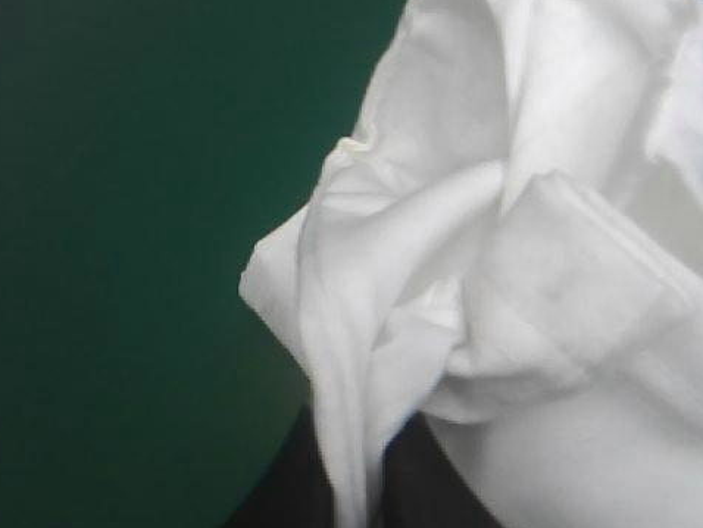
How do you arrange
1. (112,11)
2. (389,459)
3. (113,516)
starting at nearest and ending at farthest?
(389,459)
(113,516)
(112,11)

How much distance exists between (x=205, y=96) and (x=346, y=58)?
8.2cm

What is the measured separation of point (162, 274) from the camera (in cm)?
34.9

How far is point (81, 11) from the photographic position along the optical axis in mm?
443

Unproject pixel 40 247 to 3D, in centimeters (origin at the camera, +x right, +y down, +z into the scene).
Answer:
(-16.9, -0.9, 39.8)

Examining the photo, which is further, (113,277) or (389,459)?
(113,277)

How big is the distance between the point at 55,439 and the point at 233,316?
0.114 meters

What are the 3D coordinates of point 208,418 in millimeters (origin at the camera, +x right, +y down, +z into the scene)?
(-62, 66, 313)

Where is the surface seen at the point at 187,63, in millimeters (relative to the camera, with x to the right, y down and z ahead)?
(-86, -105, 382)

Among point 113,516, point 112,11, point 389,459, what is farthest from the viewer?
point 112,11

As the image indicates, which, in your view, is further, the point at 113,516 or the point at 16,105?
the point at 16,105

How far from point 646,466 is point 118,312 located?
28.8 centimetres

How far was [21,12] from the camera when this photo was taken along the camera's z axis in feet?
1.560

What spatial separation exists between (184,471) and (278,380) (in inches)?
2.30

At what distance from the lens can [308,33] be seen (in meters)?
0.345

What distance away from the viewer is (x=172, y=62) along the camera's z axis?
1.273ft

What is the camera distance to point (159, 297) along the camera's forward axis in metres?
0.345

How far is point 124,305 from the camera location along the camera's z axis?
0.355 m

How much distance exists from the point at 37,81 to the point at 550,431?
0.418m

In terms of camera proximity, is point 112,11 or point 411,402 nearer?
point 411,402

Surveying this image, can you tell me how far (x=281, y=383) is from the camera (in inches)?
11.80

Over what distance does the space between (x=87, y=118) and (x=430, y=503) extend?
0.377 m

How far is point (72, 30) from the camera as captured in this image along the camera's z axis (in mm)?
442
